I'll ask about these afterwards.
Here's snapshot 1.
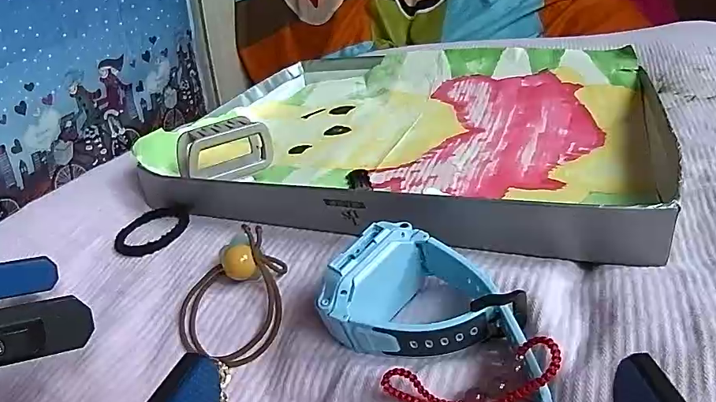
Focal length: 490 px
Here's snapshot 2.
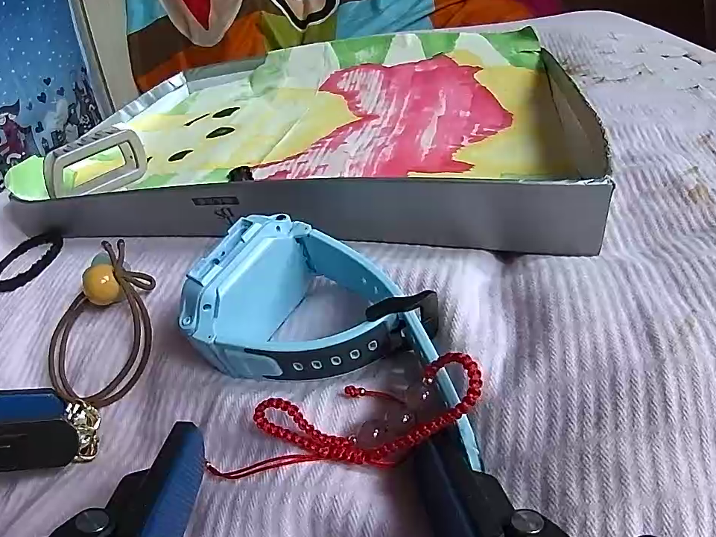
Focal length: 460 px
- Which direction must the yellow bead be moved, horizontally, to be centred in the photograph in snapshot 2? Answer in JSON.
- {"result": "right"}
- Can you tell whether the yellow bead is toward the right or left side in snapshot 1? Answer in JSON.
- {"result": "left"}
